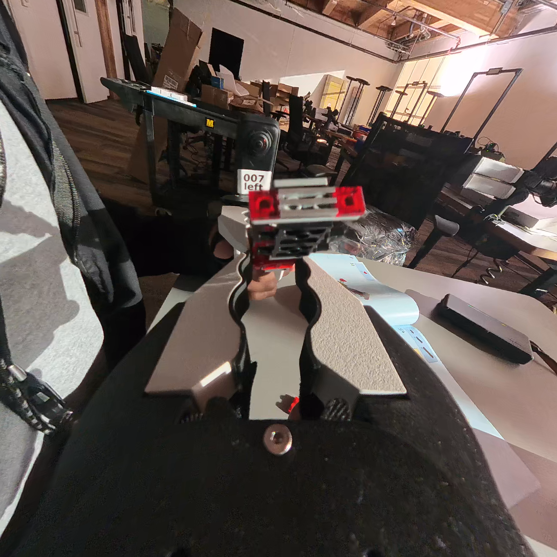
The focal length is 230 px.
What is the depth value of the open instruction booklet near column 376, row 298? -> About 0.34 metres.
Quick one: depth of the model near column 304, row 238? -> About 0.10 metres.
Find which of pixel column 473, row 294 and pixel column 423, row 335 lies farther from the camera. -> Pixel column 473, row 294.
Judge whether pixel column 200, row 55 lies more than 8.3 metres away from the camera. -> Nope.
